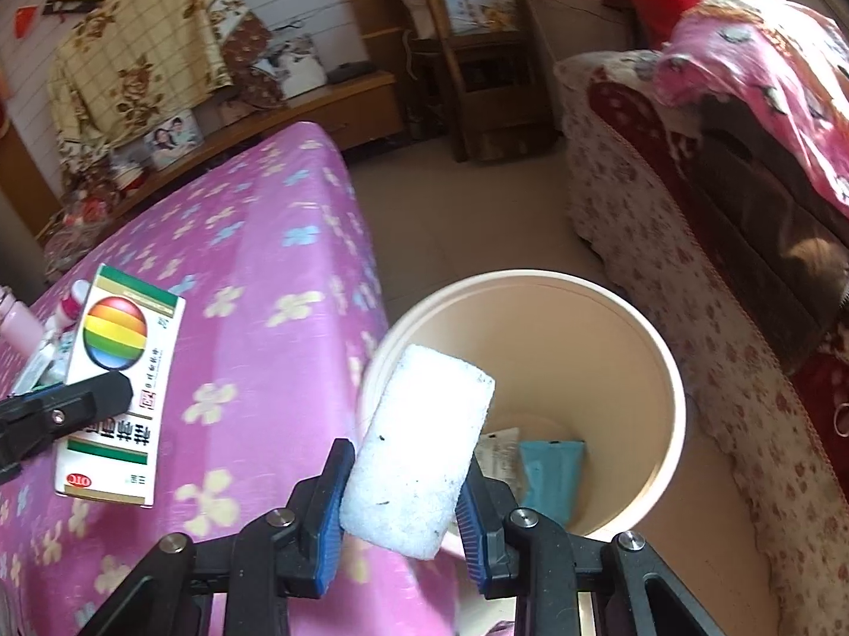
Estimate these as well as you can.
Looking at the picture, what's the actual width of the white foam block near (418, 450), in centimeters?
Probably around 2.9 centimeters.
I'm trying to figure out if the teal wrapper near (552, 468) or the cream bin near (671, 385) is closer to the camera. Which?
I'd say the cream bin.
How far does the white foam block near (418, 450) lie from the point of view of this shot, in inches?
About 3.6 inches.
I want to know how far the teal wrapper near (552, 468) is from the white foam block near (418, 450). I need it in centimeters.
It's about 40.0 centimeters.
